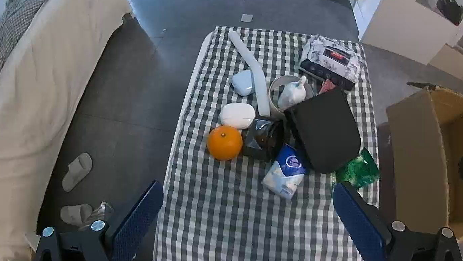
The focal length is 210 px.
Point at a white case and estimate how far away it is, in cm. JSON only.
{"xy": [238, 115], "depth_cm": 34.1}
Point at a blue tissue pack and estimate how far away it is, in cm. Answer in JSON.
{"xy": [286, 170], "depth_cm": 30.6}
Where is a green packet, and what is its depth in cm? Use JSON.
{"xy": [358, 170], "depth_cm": 29.8}
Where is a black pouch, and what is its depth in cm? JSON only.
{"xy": [324, 128], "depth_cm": 29.7}
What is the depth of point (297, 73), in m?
0.400
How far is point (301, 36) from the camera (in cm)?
42.5
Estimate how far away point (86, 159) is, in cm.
82.5
